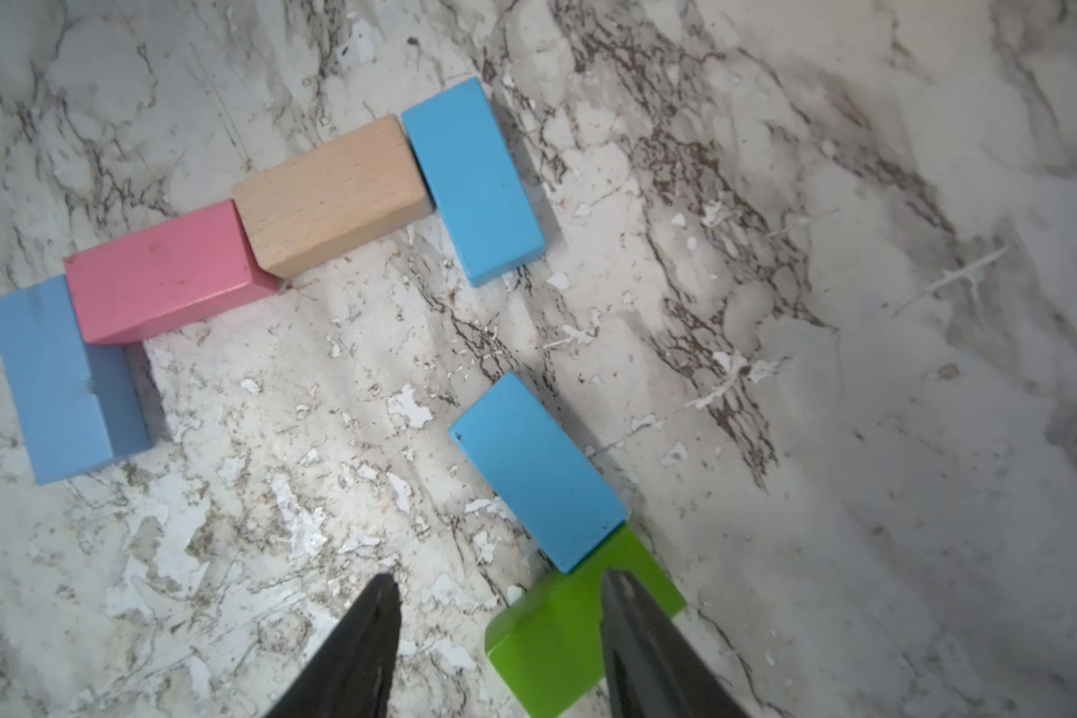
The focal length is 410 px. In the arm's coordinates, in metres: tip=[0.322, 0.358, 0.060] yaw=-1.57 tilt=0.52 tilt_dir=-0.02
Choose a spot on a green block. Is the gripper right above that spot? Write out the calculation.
Green block: at (555, 644)
Where the gripper would land: (491, 527)
Offset right in the image ≈ 0.021 m
Offset up in the image ≈ -0.029 m
Image right, in the arm's axes = (cos(yaw), sin(yaw)) = (cos(-1.57), sin(-1.57)) = (0.001, -1.000)
Image up, in the arm's axes = (-sin(yaw), cos(yaw)) = (1.000, 0.001)
Move = offset right × image right + offset up × image up = 0.021 × (0.001, -1.000) + (-0.029) × (1.000, 0.001) = (-0.029, -0.021) m
Target = tip + move = (0.322, 0.358) + (-0.029, -0.021) = (0.293, 0.337) m
Distance to move = √((-0.029)² + (-0.021)²) = 0.036 m
Lined up (within 0.02 m)? 0.036 ≥ 0.02, so no
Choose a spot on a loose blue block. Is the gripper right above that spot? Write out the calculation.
Loose blue block: at (537, 471)
Where the gripper would land: (491, 527)
Offset right in the image ≈ 0.015 m
Offset up in the image ≈ 0.022 m
Image right, in the arm's axes = (cos(yaw), sin(yaw)) = (cos(-1.57), sin(-1.57)) = (0.001, -1.000)
Image up, in the arm's axes = (-sin(yaw), cos(yaw)) = (1.000, 0.001)
Move = offset right × image right + offset up × image up = 0.015 × (0.001, -1.000) + 0.022 × (1.000, 0.001) = (0.022, -0.015) m
Target = tip + move = (0.322, 0.358) + (0.022, -0.015) = (0.344, 0.343) m
Distance to move = √(0.022² + (-0.015)²) = 0.027 m
Lined up (within 0.02 m)? 0.027 ≥ 0.02, so no
